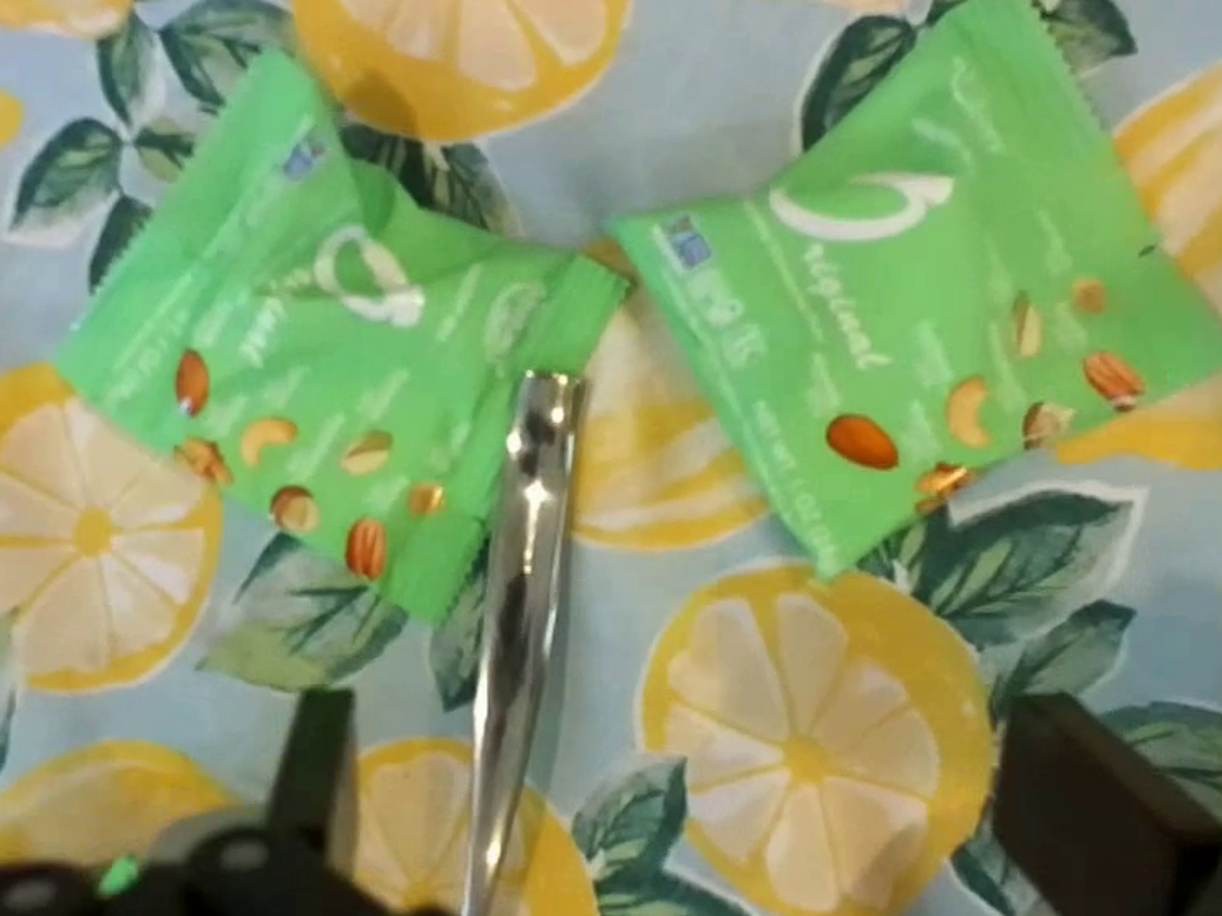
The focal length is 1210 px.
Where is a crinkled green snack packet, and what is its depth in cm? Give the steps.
Pixel: (324, 362)
Opposite edges: (157, 211), (502, 441)
Size in pixels = sqrt((502 - 157)^2 + (441 - 211)^2) = 415 px
Real size: about 8.7 cm
Distance from the camera = focal length * real size / size in pixels = 1210 * 8.7 / 415 = 25.4 cm
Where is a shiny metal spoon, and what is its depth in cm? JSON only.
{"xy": [515, 640], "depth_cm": 27.3}
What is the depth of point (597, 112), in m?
0.256
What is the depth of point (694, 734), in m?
0.270
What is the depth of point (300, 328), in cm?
24.9
